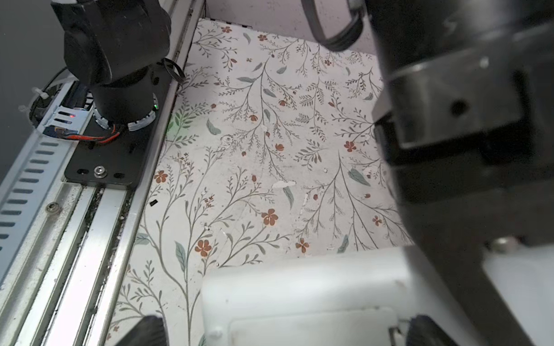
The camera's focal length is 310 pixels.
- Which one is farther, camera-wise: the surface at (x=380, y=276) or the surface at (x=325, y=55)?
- the surface at (x=325, y=55)
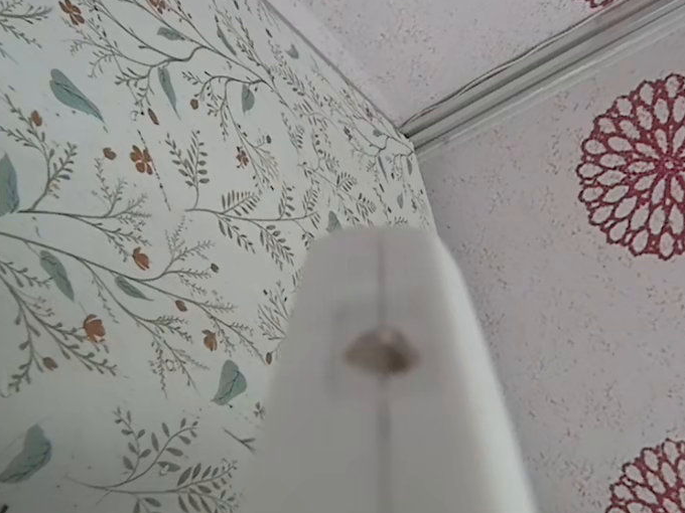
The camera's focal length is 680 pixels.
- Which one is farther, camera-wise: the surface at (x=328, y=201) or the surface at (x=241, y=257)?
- the surface at (x=328, y=201)
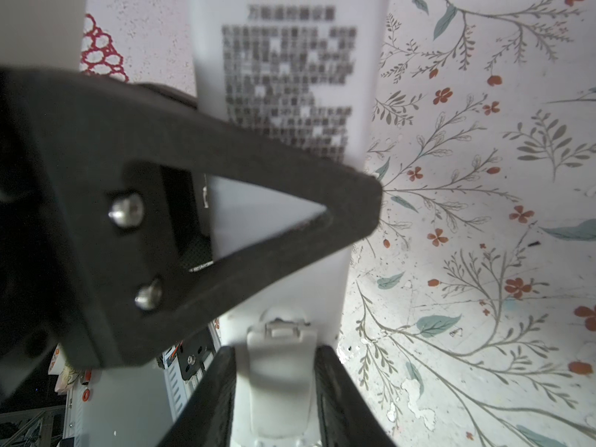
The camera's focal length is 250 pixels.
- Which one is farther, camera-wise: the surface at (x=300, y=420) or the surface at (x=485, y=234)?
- the surface at (x=485, y=234)
